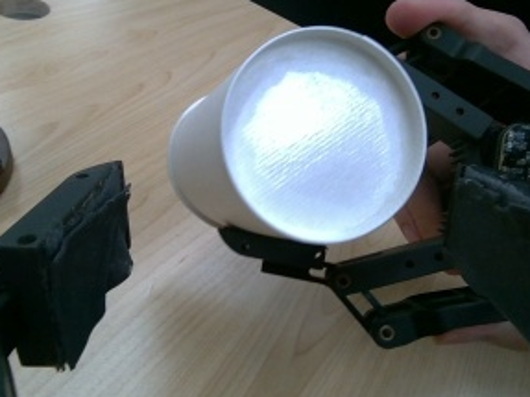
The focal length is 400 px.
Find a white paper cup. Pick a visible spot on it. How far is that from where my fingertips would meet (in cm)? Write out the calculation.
Where the fingertips would meet: at (283, 200), depth ≈ 11.2 cm
White paper cup: at (298, 146), depth ≈ 11.3 cm
Ahead = object depth - fingertip depth = 11.3 - 11.2 = 0.1 cm
Right of the fingertips ≈ 0.4 cm
Down from the fingertips ≈ -1.5 cm
Total distance = sqrt(ahead^2 + right^2 + down^2) = sqrt(0.1^2 + 0.4^2 + (-1.5)^2) = 1.6 cm
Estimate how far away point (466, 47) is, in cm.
14.7
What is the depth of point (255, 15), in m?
0.49
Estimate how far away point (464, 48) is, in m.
0.15
